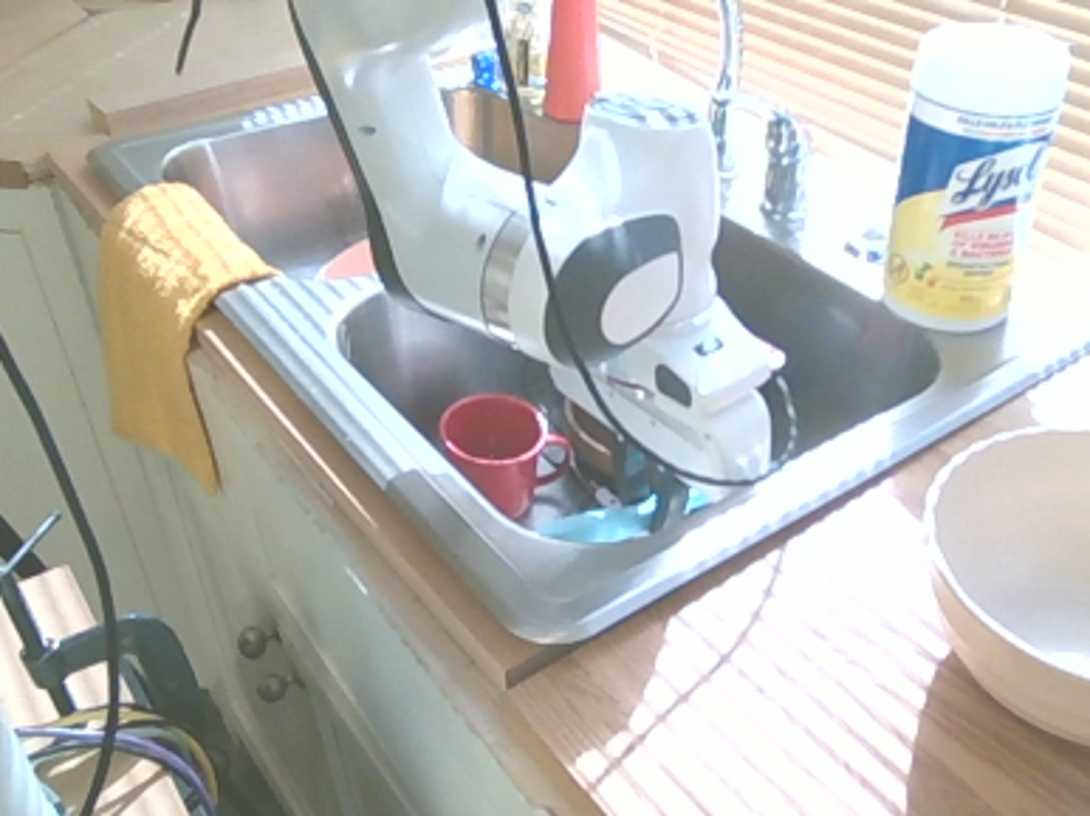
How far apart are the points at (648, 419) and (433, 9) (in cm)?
37.0
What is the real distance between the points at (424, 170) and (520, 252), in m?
0.08
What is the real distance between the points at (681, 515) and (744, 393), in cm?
16.4
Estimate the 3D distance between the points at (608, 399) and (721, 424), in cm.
12.5
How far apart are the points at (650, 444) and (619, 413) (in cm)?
3.5
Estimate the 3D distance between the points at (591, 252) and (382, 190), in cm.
12.8
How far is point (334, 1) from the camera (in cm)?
46.2
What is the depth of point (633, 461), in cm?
82.1
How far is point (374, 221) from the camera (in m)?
0.65
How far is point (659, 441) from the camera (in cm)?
76.6
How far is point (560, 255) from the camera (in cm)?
59.1
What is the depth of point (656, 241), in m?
0.62
